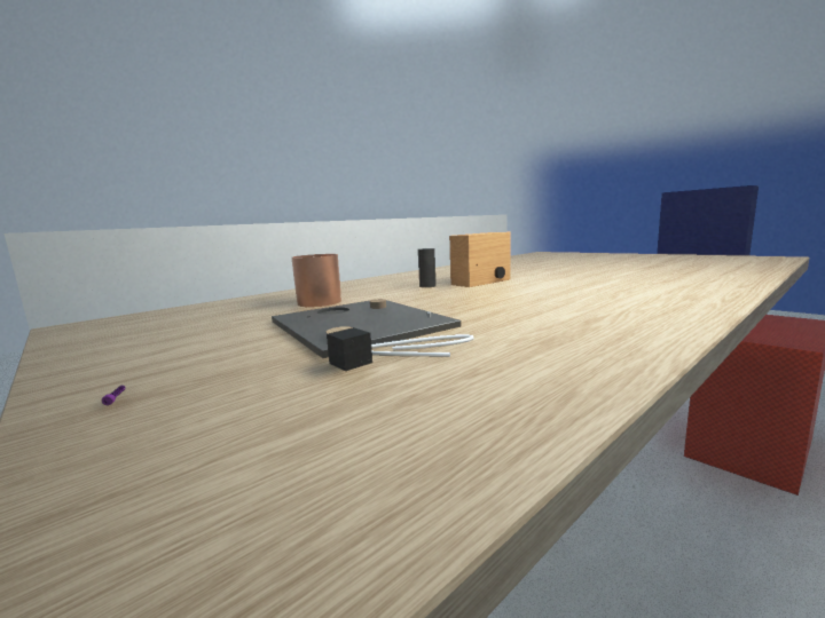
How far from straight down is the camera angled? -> approximately 78 degrees
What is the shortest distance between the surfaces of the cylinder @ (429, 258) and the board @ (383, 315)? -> approximately 0.15 metres
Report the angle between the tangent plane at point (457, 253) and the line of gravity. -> approximately 0 degrees
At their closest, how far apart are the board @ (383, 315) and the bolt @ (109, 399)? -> approximately 0.15 metres
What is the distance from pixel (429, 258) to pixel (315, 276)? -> approximately 0.23 metres
